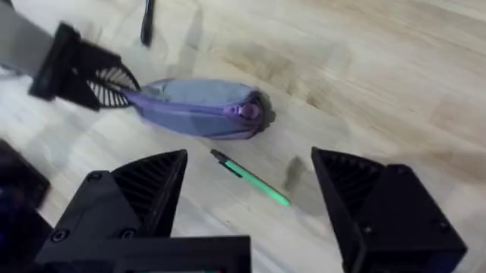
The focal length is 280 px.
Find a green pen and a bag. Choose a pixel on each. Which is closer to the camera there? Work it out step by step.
Green pen: at (238, 171), depth: about 42.4 cm
Bag: at (209, 108), depth: about 35.4 cm
Depths: 35.4 < 42.4
Answer: bag
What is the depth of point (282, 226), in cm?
40.3
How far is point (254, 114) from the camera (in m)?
0.370
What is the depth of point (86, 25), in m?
0.570
